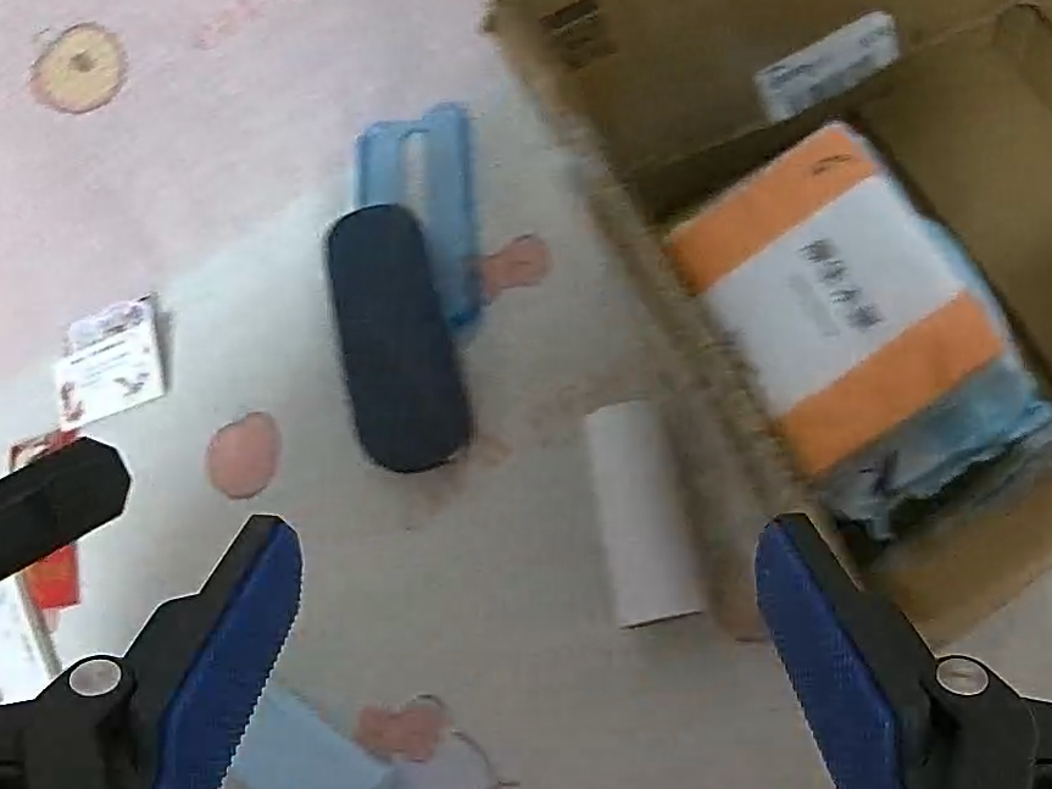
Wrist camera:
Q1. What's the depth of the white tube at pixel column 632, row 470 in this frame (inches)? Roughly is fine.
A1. Looks like 12 in.

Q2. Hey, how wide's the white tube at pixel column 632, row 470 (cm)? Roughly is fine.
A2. Maybe 4 cm.

